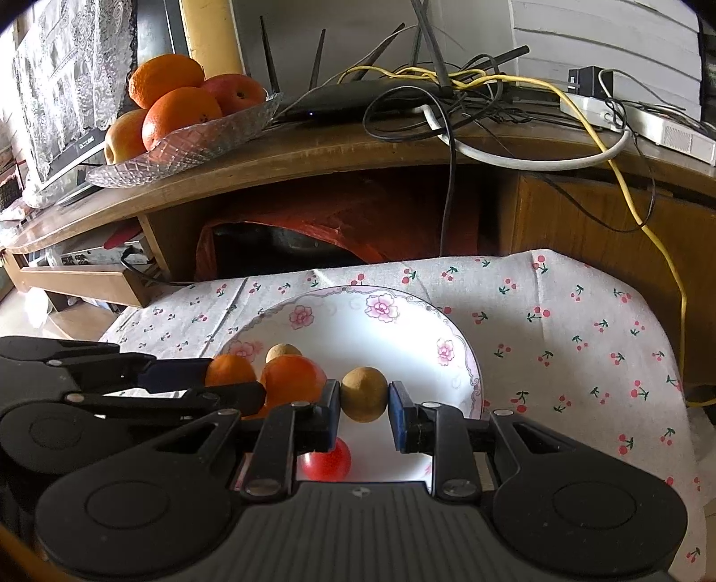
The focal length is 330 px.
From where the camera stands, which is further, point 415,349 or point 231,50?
point 231,50

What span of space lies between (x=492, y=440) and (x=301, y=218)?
311mm

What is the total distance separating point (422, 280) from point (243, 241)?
9.49 inches

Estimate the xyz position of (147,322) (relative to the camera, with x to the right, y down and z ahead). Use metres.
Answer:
(-0.248, 0.013, 0.331)

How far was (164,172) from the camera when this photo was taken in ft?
0.88

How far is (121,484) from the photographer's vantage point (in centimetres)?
4.6

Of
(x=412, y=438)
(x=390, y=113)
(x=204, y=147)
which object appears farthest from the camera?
(x=390, y=113)

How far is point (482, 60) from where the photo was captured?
440 millimetres

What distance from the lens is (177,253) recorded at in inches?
14.86

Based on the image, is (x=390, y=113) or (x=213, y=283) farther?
(x=213, y=283)

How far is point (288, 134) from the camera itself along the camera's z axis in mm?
304

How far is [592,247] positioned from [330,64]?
20.36 inches

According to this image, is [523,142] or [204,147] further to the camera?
[204,147]

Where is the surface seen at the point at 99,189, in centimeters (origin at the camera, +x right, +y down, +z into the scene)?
(-51.0, -23.8, 46.9)

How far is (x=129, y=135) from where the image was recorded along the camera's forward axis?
0.25m

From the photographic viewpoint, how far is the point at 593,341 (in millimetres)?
202

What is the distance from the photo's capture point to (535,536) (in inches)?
1.57

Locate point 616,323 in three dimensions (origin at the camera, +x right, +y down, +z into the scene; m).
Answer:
(0.197, 0.010, 0.201)

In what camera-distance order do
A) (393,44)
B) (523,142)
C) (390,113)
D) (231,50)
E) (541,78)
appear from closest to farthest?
1. (523,142)
2. (390,113)
3. (231,50)
4. (541,78)
5. (393,44)

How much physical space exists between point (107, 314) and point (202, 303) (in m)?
0.52

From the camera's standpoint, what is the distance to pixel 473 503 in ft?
0.18

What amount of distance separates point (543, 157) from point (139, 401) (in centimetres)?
28.1

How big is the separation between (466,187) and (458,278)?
0.759 ft
